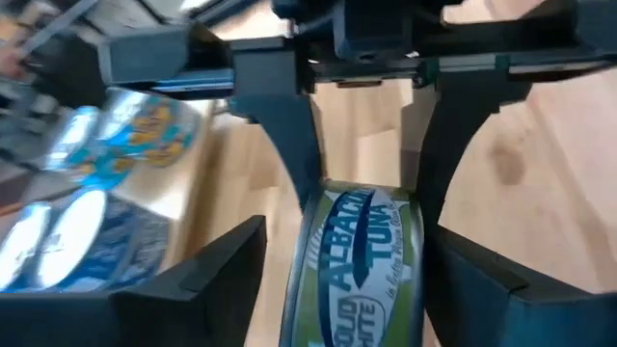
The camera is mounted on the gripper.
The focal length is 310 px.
Prompt: Tell me whether the green-labelled albacore tuna tin near (354, 306) has to head closer to the camera or farther from the camera to reach the blue tin near (103, 247).
Response: farther

Prompt: Should the gripper move to the right or to the left in order to line up with the lid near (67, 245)?
Response: left

Prompt: Relative to the lid, tell me if the green-labelled albacore tuna tin near (354, 306) is right or left in the image.
Response: right

Prompt: Which way must the blue tin near (103, 247) move to be centred horizontally in the photo, right or left?
Response: right

Prompt: If someone dragged the lid to the green-labelled albacore tuna tin near (354, 306), would that drag bring the object closer to the camera or farther from it?
Response: closer

